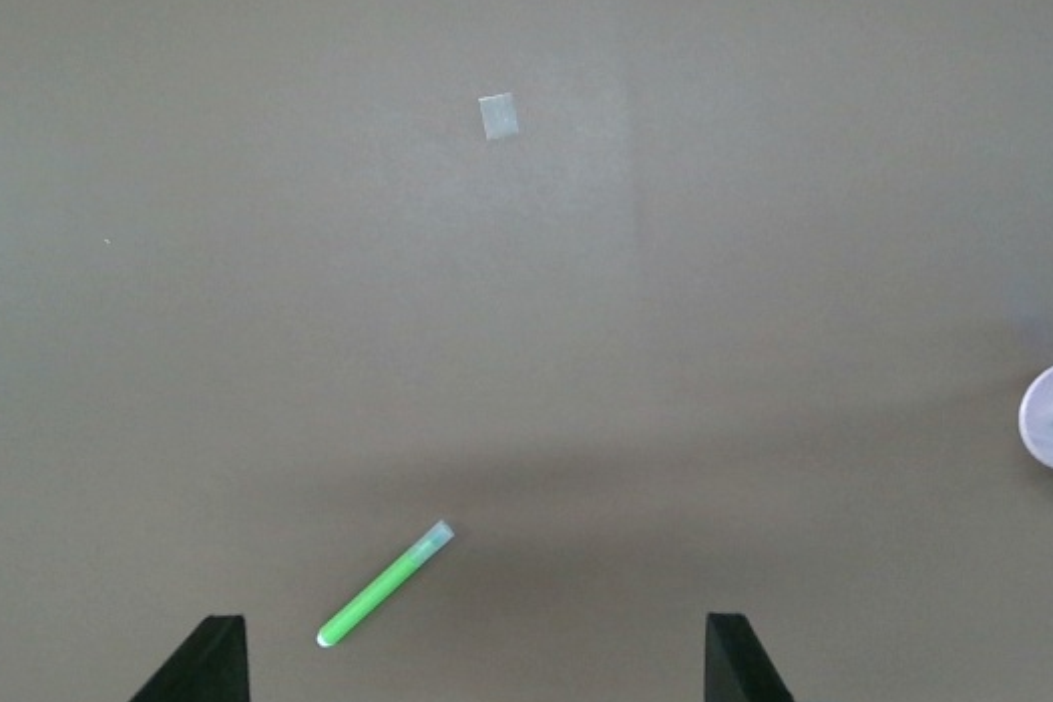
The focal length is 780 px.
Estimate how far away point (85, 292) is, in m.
0.578
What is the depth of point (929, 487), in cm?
57.4
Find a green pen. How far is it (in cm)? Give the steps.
Pixel: (384, 588)
Edges: (320, 644), (448, 525)
Size in pixels = √((448 - 320)² + (644 - 525)²) = 175 px
True size ≈ 13.7 cm
Distance from the camera = focal length · true size / size in pixels = 780 · 13.7 / 175 = 61.1 cm
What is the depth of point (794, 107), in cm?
54.5
